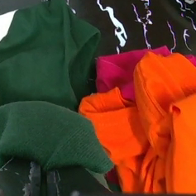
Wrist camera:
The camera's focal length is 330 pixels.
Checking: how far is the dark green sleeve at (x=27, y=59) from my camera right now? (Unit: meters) 0.330 meters
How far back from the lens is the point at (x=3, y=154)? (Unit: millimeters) 105 millimeters
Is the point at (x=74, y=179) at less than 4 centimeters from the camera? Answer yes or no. no
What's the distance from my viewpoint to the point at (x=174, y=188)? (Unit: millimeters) 268 millimeters
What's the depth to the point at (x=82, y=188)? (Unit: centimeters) 8.3 centimeters
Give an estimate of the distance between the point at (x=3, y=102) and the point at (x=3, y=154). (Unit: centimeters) 22.0 centimeters
